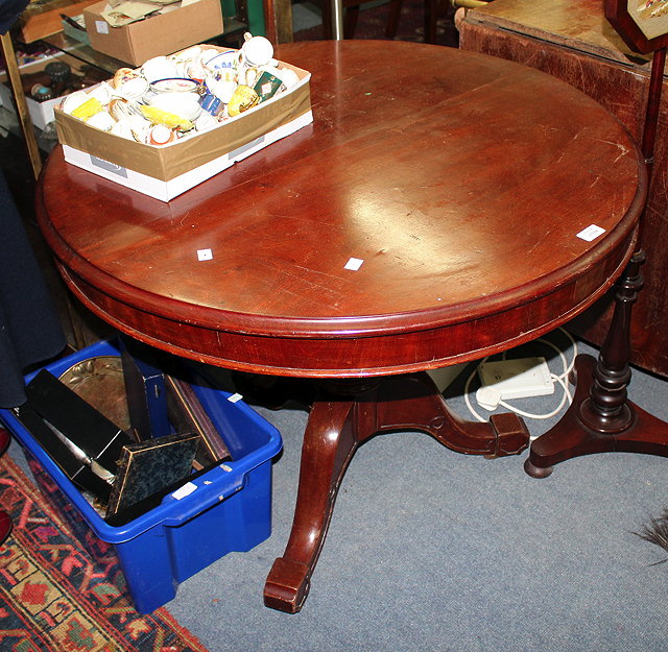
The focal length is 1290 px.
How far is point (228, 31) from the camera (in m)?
2.970
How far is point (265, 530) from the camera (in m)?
2.745
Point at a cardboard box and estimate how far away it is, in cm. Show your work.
Position in the image: (185, 151)
Endpoints: (68, 162), (312, 120)
Apparent size = sqrt((312 - 68)**2 + (162 - 120)**2) = 248 px
True size ~ 44.6 cm
Depth = focal length * true size / apparent size = 1290 * 44.6 / 248 = 232.0 cm
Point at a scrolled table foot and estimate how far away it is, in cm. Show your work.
Position in the image: (287, 585)
Endpoints: (280, 610), (294, 561)
Apparent size = sqrt((294 - 280)**2 + (610 - 561)**2) = 51 px
True size ~ 10.2 cm
Depth = focal length * true size / apparent size = 1290 * 10.2 / 51 = 258.0 cm
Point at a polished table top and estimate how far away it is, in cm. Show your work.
Position in the image: (367, 249)
Endpoints: (121, 329), (639, 162)
Apparent size = sqrt((639 - 121)**2 + (329 - 162)**2) = 544 px
True size ~ 94.4 cm
Depth = focal length * true size / apparent size = 1290 * 94.4 / 544 = 223.9 cm
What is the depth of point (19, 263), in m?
2.571
